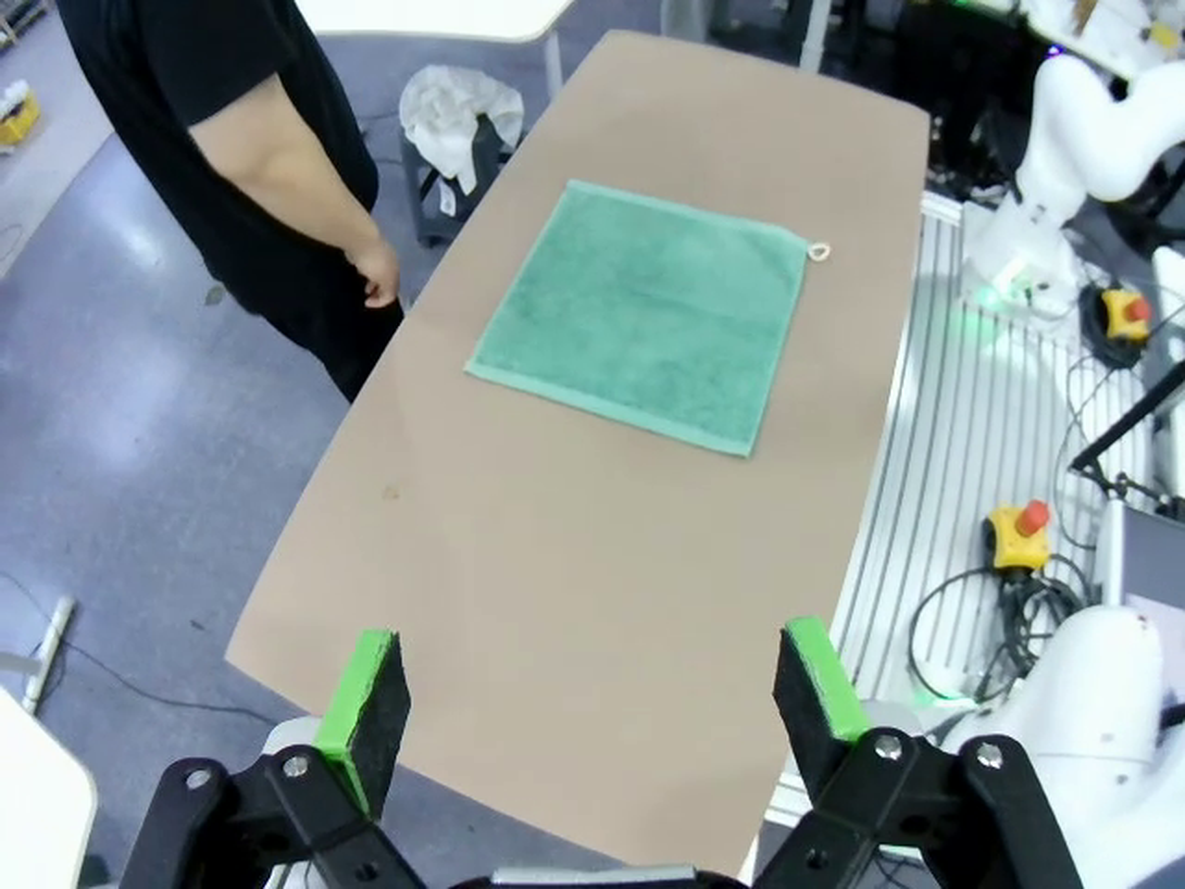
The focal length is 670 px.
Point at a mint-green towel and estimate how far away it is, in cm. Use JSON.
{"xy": [643, 313], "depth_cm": 80.6}
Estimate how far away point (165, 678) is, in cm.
152.2
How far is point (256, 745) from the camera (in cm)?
145.6
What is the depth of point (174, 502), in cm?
172.3
